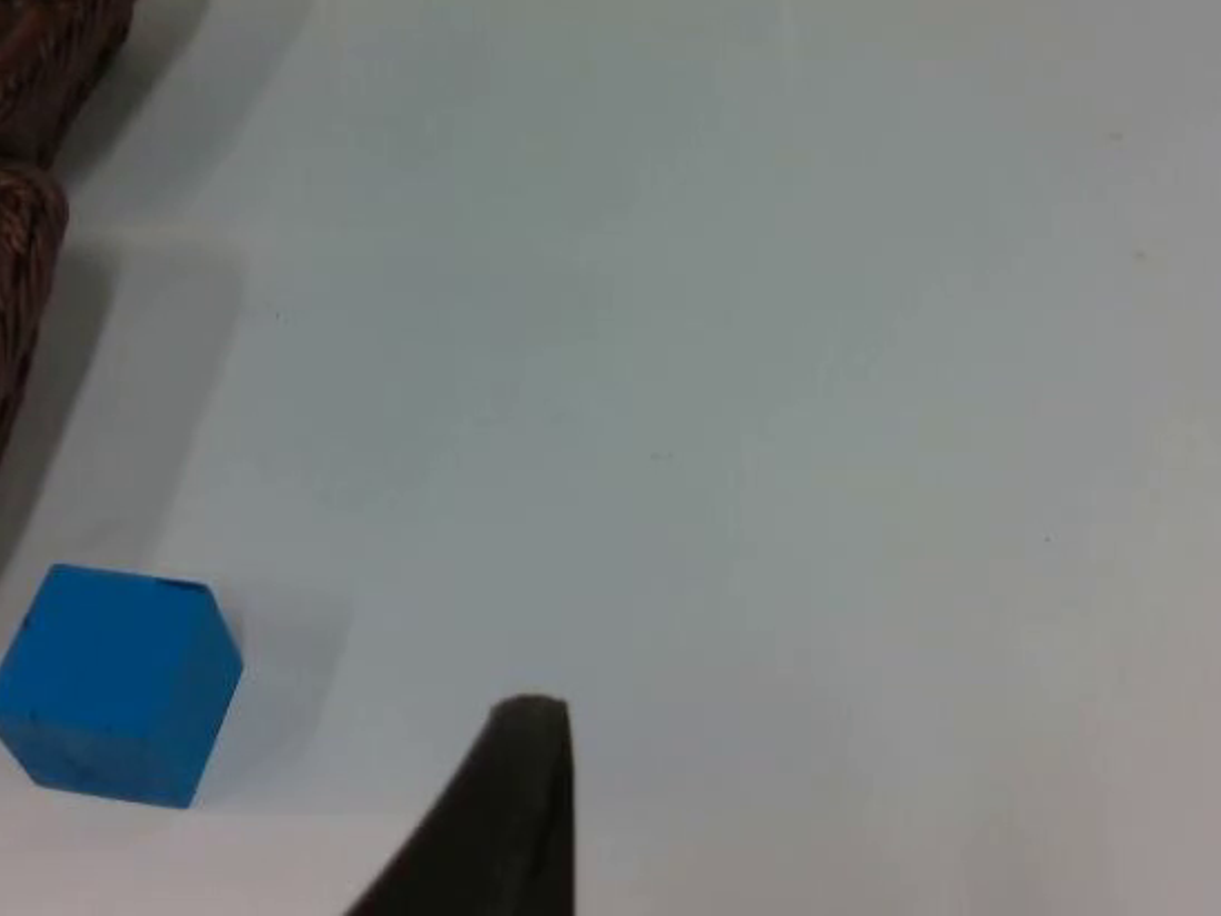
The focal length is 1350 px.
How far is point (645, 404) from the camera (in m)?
0.505
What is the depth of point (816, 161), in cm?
59.0
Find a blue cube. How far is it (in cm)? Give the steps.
Position in the image: (114, 680)
Edges: (0, 666), (229, 702)
Apparent span = √((229 − 0)² + (702 − 666)²) = 232 px
Physical span ≈ 6.6 cm
Distance = focal length × physical span ÷ apparent span = 1350 × 6.6 ÷ 232 = 38.4 cm
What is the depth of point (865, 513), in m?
0.471
